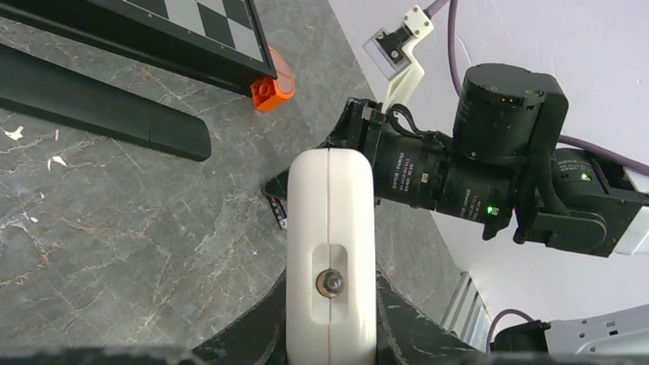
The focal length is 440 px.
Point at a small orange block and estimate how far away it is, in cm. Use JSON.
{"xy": [273, 90], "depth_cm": 43.6}
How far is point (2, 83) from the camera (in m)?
0.237
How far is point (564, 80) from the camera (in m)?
0.676
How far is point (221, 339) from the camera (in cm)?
7.6
